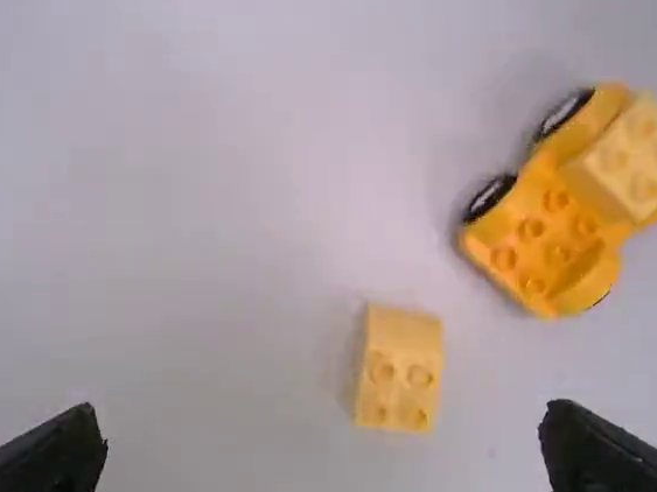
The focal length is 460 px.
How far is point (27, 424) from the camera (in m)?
0.194
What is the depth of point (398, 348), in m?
0.180
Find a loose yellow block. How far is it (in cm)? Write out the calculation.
Position in the image: (399, 367)
Opposite edges: (391, 429), (407, 311)
Apparent span = √((407 − 391)² + (429 − 311)²) = 119 px
True span ≈ 4.9 cm
Distance = focal length × true span / apparent span = 460 × 4.9 / 119 = 18.9 cm
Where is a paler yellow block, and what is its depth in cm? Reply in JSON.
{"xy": [636, 159], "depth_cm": 16.6}
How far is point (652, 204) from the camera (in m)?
0.167
